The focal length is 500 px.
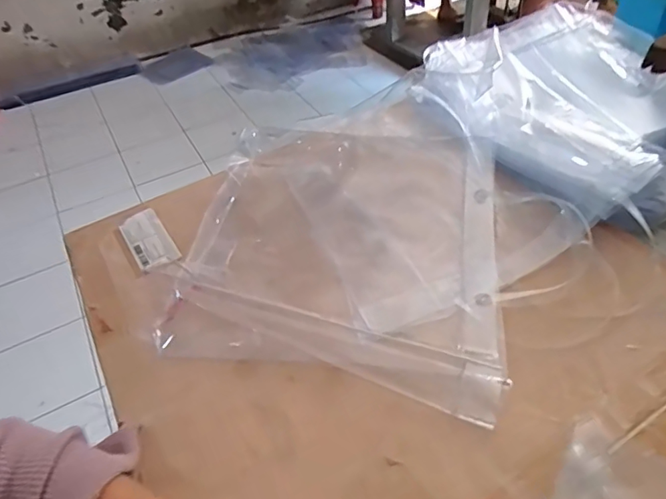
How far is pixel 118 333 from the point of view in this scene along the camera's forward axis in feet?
1.450

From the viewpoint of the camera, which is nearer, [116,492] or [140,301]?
[116,492]

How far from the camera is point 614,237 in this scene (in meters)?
0.446

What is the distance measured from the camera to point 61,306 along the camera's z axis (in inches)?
65.96

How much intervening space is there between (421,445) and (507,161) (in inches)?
11.90

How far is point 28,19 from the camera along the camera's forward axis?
2384 millimetres

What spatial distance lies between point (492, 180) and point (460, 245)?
84 mm

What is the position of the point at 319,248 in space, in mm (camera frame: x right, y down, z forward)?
(-12, -1, 471)

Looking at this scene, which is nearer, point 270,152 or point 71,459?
point 71,459

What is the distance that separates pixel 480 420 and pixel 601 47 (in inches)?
22.52

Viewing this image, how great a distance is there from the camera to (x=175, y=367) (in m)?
0.414

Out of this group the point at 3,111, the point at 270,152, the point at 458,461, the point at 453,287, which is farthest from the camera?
the point at 3,111

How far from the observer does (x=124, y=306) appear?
1.519 ft

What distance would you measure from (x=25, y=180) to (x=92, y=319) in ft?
6.471

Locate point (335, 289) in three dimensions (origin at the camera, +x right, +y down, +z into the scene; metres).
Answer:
(0.003, 0.035, 0.434)

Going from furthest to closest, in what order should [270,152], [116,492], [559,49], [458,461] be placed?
[559,49] > [270,152] > [458,461] > [116,492]

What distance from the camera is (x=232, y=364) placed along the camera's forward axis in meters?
0.400

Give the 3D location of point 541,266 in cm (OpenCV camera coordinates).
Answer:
(18.7, 1.5, 43.4)

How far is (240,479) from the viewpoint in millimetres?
339

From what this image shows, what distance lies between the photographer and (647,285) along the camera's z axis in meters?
0.409

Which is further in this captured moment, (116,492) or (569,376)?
(569,376)

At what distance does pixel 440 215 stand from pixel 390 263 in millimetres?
81

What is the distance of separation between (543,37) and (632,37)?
0.107 m
